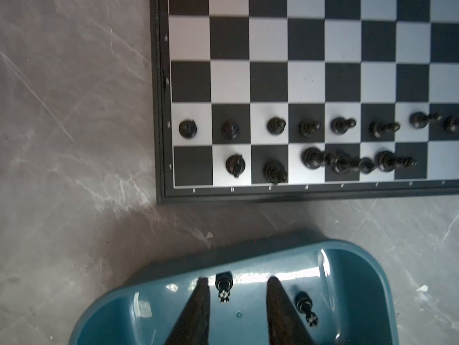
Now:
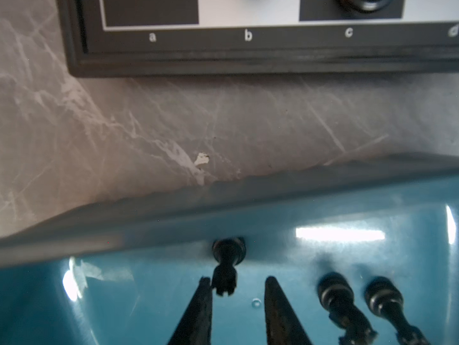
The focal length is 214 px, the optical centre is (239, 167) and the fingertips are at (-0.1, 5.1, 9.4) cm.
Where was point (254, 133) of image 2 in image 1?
[235, 222]
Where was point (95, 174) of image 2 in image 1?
[152, 246]
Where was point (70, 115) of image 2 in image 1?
[142, 216]
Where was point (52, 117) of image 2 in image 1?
[132, 218]
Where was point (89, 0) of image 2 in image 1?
[169, 177]
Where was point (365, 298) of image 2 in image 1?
[294, 302]
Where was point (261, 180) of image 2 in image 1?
[239, 245]
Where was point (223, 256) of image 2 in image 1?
[221, 286]
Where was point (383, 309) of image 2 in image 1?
[302, 307]
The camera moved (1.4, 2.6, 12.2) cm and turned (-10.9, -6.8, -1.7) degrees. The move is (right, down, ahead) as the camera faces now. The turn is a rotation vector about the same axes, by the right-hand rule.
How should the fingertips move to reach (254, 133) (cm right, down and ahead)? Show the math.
Same point in image 1: (235, 222)
Lens distortion: small, but non-square pixels can throw off triangulation
Depth by eye ≈ 10.5 cm
Right of the camera = (x - centre x) · depth / focal length = (254 - 239) · 10.5 / 214 = 0.7 cm
Down from the camera = (y - centre y) · depth / focal length = (133 - 167) · 10.5 / 214 = -1.7 cm
From the fingertips = (right, down, depth) - fingertips = (0.7, -1.7, 10.5) - (-0.1, 5.1, 9.4) = (0.8, -6.8, 1.1) cm
Between the fingers? no
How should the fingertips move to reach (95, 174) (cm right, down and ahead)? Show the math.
Same point in image 1: (152, 246)
Lens distortion: small
With the camera's turn undone = (152, 246) rotated by (10.9, 6.8, 1.7) degrees = (182, 198)
Shift in x = 182 - 95 = 87 px
Pixels from centre = 182 - 239 = -57 px
Depth = (focal length · move right - pixels from centre · move ahead) / shift = (214 · 1.4 - (-57) · 12.2) / 87 = (299.6 - (-695.4)) / 87 = 995 / 87 = 11.4 cm
Right of the camera = (x - centre x) · depth / focal length = (95 - 239) · 11.4 / 214 = -7.7 cm
Down from the camera = (y - centre y) · depth / focal length = (174 - 167) · 11.4 / 214 = 0.4 cm
From the fingertips = (right, down, depth) - fingertips = (-7.7, 0.4, 11.4) - (-0.1, 5.1, 9.4) = (-7.6, -4.7, 2.0) cm
Between the fingers? no
